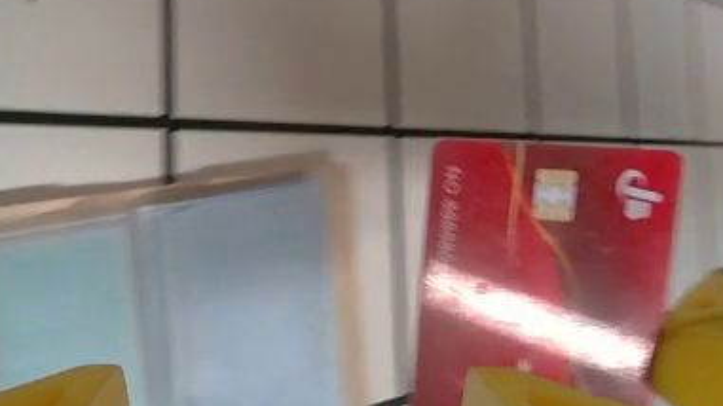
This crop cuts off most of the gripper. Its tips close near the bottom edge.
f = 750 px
Looking at the image, how far left or right of the fingertips is the red card near column 543, row 304?
A: 53 millimeters left
B: 53 millimeters right
B
Is the pointing axis of your fingers within 40 millimeters of the card holder near column 90, row 344?
A: Yes
B: No
B
How far must I push the gripper forward so the fingertips line up with the red card near column 543, row 304?
A: 57 millimeters
B: 96 millimeters
A
i need the depth for the card holder near column 90, row 344
A: 91 millimeters
B: 845 millimeters
C: 401 millimeters
D: 191 millimeters
D
